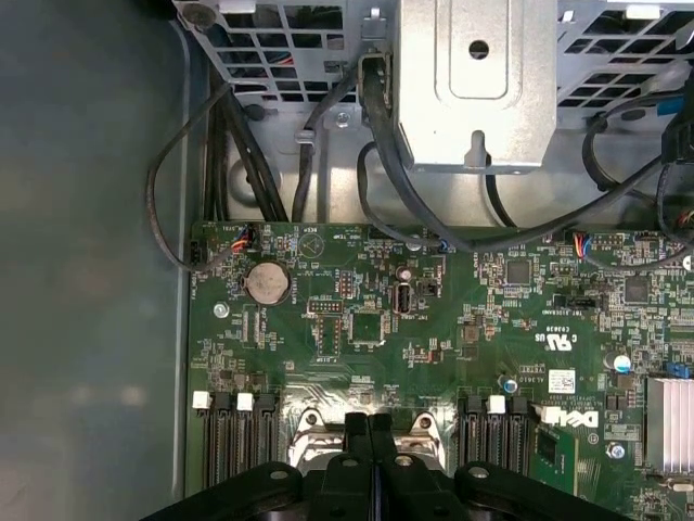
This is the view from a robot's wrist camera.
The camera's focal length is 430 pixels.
**Which one is more distant from the lens: the board @ [434, 327] or the steel drive cage @ [477, 81]?**
The board.

**Grasp planning: width of the coin battery @ [268, 282]?**
Around 20 millimetres.

**How far from the camera would you say the coin battery @ [268, 282] is?**
Around 207 millimetres.

